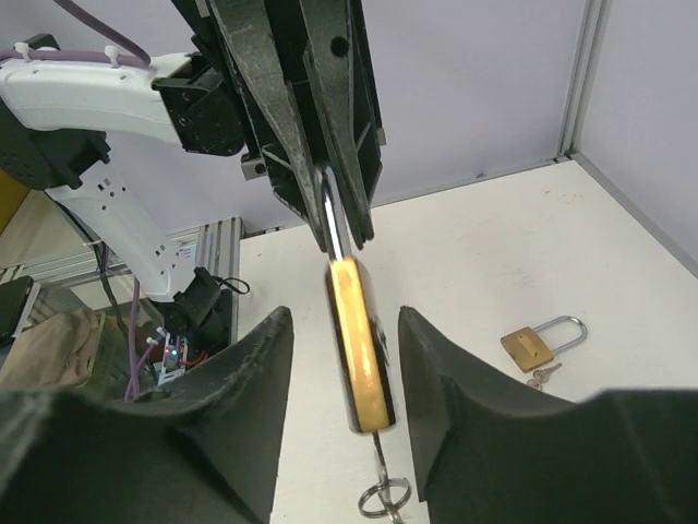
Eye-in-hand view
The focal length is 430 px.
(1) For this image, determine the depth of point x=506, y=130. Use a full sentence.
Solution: The distance between the lens and point x=506, y=130 is 0.880 meters.
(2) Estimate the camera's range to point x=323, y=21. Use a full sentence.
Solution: The z-distance from the camera to point x=323, y=21 is 0.173 meters.
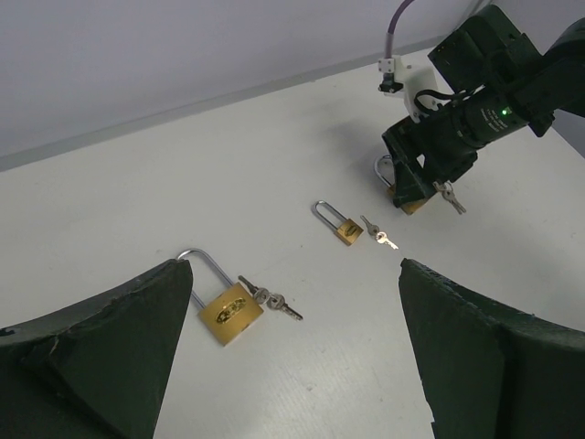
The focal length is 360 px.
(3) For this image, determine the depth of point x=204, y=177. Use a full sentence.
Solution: The distance between the lens and point x=204, y=177 is 0.476 meters.
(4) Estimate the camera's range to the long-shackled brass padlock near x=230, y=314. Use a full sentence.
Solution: The z-distance from the camera to the long-shackled brass padlock near x=230, y=314 is 0.386 meters.
